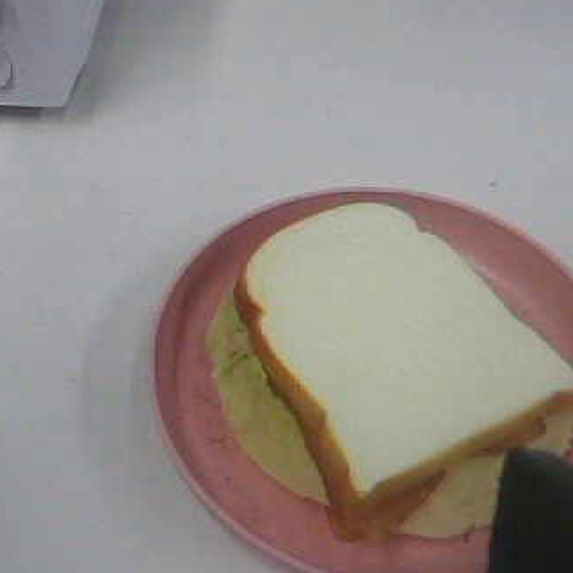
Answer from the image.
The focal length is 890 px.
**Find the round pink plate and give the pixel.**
<200, 410>

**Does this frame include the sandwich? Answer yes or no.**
yes

